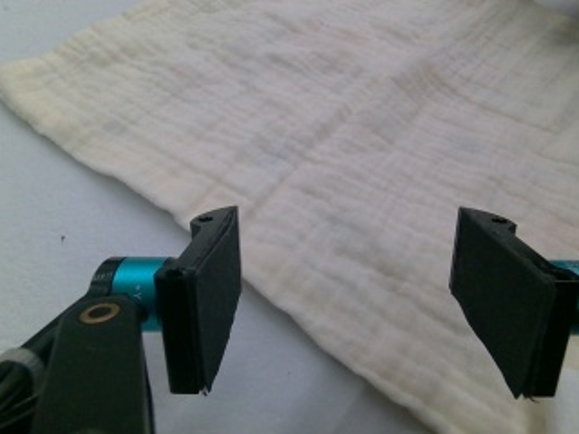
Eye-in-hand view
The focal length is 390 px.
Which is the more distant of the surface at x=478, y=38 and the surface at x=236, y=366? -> The surface at x=478, y=38
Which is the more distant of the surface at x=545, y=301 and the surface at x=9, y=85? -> The surface at x=9, y=85
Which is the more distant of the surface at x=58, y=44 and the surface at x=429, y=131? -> The surface at x=58, y=44
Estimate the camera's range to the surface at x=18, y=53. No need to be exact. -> Around 224 mm
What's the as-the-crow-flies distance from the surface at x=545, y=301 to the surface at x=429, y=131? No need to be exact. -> Around 149 mm
